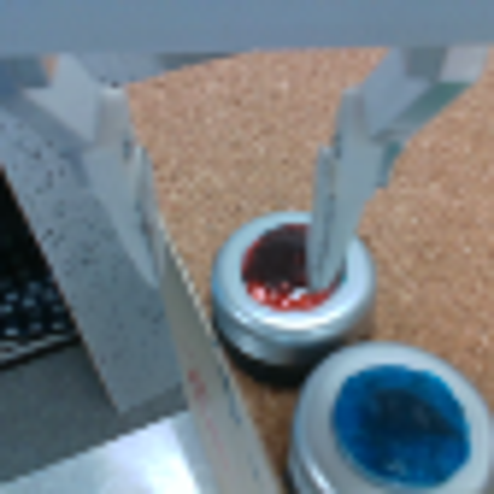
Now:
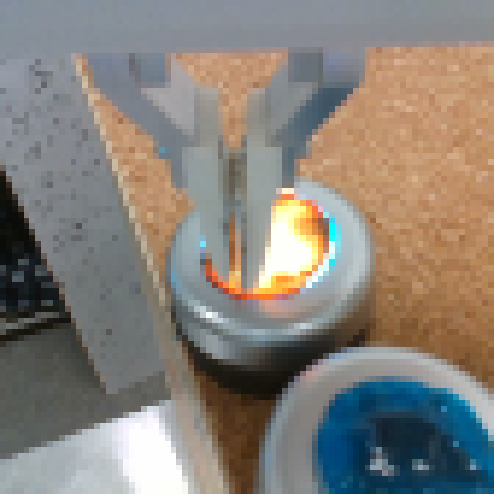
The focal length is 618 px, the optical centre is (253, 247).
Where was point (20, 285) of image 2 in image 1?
[31, 308]
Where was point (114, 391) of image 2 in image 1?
[126, 408]
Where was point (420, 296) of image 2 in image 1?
[408, 305]
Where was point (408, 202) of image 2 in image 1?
[396, 228]
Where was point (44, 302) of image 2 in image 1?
[54, 326]
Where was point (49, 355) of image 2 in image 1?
[61, 377]
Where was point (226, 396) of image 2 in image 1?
[260, 388]
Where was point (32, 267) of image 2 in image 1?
[42, 291]
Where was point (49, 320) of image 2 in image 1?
[60, 343]
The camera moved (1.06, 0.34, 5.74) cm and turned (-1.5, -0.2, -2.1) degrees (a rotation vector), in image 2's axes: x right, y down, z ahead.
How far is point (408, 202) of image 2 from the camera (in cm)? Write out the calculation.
Match in image 1: (396, 228)
Lens distortion: small
Corrected for the turn = (396, 228) rotated by (1.5, 0.2, 2.1) degrees = (399, 217)
Shift in y = 217 - 202 = 15 px
Pixels from centre = 217 - 247 = -30 px
Depth = (focal length * move down - pixels from centre * move ahead) / shift = (618 * 0.34 - (-30) * 5.74) / 15 = (210.12 - (-172.2)) / 15 = 382.32 / 15 = 25.5 cm
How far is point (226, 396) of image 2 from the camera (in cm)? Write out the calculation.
Match in image 1: (260, 388)
Lens distortion: small
Corrected for the turn = (260, 388) rotated by (1.5, 0.2, 2.1) degrees = (257, 371)
Shift in x = 257 - 226 = 31 px
Pixels from centre = 257 - 253 = 4 px
Depth = (focal length * move right - pixels from centre * move ahead) / shift = (618 * 1.06 - 4 * 5.74) / 31 = (655.08 - 22.96) / 31 = 632.12 / 31 = 20.4 cm
